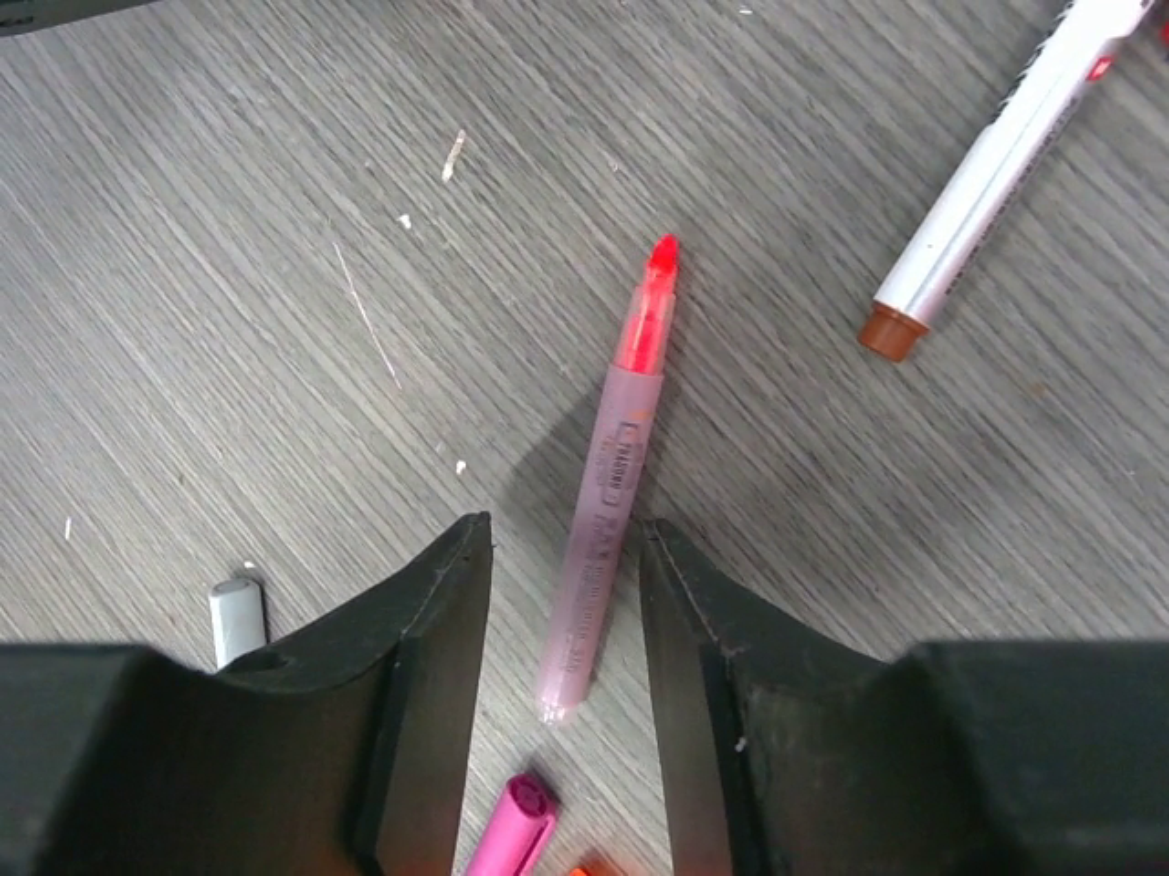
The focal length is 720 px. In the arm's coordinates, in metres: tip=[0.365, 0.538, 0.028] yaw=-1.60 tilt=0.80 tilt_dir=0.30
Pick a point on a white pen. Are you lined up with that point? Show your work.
White pen: at (1073, 59)
Going straight down, the gripper lands at: (567, 529)
Error right in the picture ~ 0.084 m
Error up in the picture ~ 0.079 m
Picture right, in the arm's axes = (cos(yaw), sin(yaw)) = (cos(-1.60), sin(-1.60)) = (-0.029, -1.000)
Picture up, in the arm's axes = (-sin(yaw), cos(yaw)) = (1.000, -0.029)
Move = error right * picture right + error up * picture up = 0.084 * (-0.029, -1.000) + 0.079 * (1.000, -0.029) = (0.077, -0.086) m
Goal = tip + move = (0.365, 0.538) + (0.077, -0.086) = (0.442, 0.452) m
Distance to move = sqrt(0.077**2 + (-0.086)**2) = 0.115 m
Lined up (within 0.02 m)? 0.115 >= 0.02, so no
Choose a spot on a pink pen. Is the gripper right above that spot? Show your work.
Pink pen: at (631, 393)
Going straight down, the gripper lands at: (567, 529)
Error right in the picture ~ 0.014 m
Error up in the picture ~ 0.028 m
Picture right, in the arm's axes = (cos(yaw), sin(yaw)) = (cos(-1.60), sin(-1.60)) = (-0.029, -1.000)
Picture up, in the arm's axes = (-sin(yaw), cos(yaw)) = (1.000, -0.029)
Move = error right * picture right + error up * picture up = 0.014 * (-0.029, -1.000) + 0.028 * (1.000, -0.029) = (0.028, -0.015) m
Goal = tip + move = (0.365, 0.538) + (0.028, -0.015) = (0.393, 0.523) m
Distance to move = sqrt(0.028**2 + (-0.015)**2) = 0.032 m
Lined up (within 0.02 m)? 0.032 >= 0.02, so no
